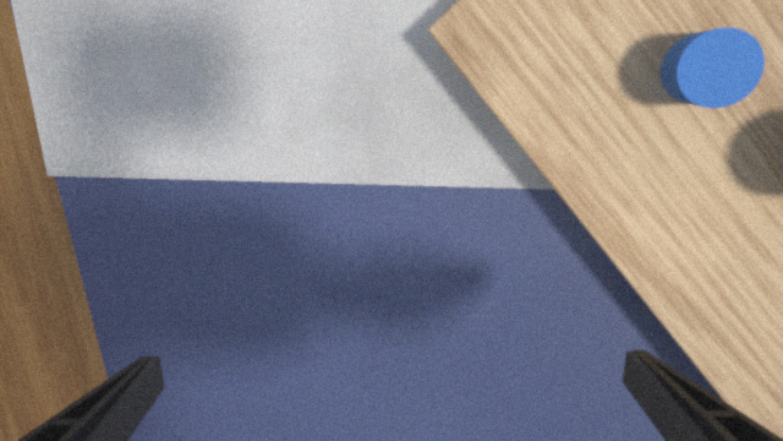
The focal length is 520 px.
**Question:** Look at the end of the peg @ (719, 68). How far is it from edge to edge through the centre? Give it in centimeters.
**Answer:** 1.7

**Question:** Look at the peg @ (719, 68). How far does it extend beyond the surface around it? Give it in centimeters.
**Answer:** 1.6

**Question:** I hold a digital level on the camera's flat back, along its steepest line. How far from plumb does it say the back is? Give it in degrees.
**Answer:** 69

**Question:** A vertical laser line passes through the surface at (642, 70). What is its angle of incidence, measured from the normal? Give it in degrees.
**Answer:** 0

